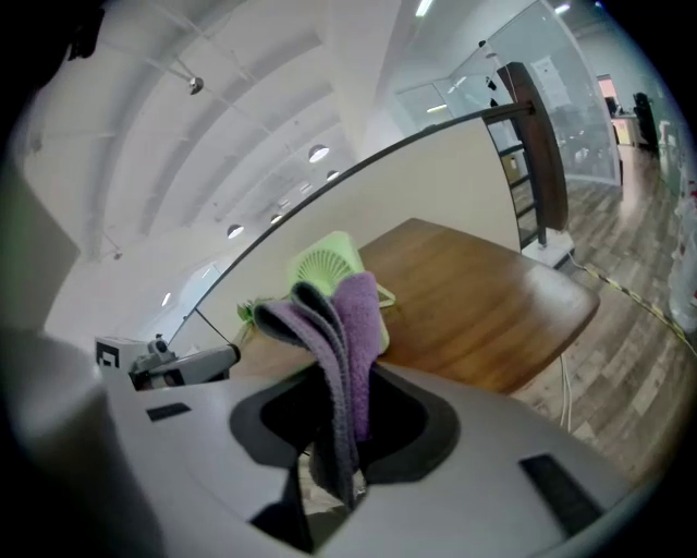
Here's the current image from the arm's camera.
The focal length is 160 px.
Query: The fan @ column 326, row 266 — depth? Tell me briefly.
Result: Its depth is about 19.7 cm.
Query: checking depth order, the point at column 285, row 287 or the cloth @ column 351, row 336 nearer the camera? Tell me briefly.
Result: That would be the cloth @ column 351, row 336.
Query: How far into the scene is the point at column 414, row 325, counting from the camera? Tell me briefly.
Result: It's 21.1 cm away.
Query: In this image, which is closer: the point at column 289, row 365 or the point at column 408, row 201? Tell me briefly.
Result: I'd say the point at column 289, row 365.
Query: What's the depth of the point at column 198, row 282 in this frame? Tell me briefly.
Result: Estimated at 458.5 cm.
Query: How far back from the lens is the point at column 417, row 359? Tell me briefly.
Result: Around 16.9 cm.
Query: Where along the depth axis is the point at column 224, row 259, counting from the camera? Tell me briefly.
Result: About 500.4 cm from the camera.
